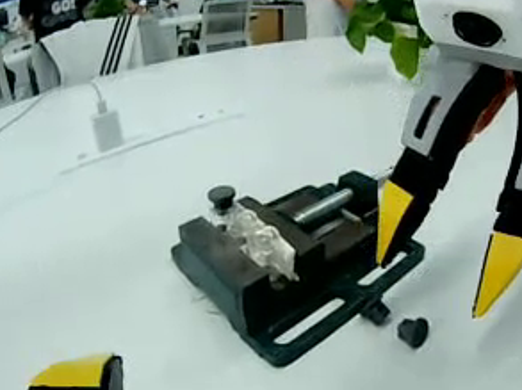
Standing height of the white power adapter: 5.1 centimetres
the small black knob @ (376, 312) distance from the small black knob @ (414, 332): 2.7 centimetres
